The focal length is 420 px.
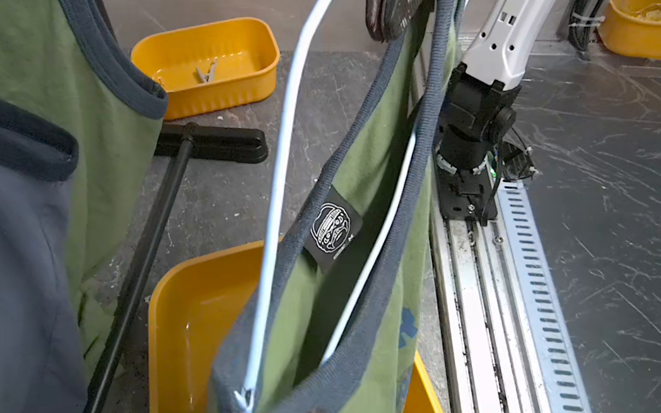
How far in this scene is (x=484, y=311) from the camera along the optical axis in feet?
1.708

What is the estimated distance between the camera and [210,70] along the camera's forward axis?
29.69 inches

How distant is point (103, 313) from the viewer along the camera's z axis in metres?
0.449

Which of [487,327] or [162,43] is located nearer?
[487,327]

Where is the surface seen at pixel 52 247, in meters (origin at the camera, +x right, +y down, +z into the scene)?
(-0.195, 0.027, 0.274)

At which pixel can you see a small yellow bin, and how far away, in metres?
(207, 63), 0.769 metres

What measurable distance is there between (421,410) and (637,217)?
1.342 feet

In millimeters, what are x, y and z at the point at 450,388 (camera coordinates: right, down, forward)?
(123, 182, 473)

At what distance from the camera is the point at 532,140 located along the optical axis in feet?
2.238

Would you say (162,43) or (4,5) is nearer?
(4,5)

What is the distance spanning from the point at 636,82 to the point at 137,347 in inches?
33.74

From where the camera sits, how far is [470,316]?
0.513 meters

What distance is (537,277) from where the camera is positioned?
54.6 centimetres

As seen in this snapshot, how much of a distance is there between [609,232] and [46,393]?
66.1 cm

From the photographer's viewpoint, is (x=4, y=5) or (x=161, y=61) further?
(x=161, y=61)

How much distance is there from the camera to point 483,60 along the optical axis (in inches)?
19.37

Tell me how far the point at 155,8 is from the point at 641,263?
87.5 centimetres

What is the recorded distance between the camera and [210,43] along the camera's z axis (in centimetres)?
76.1
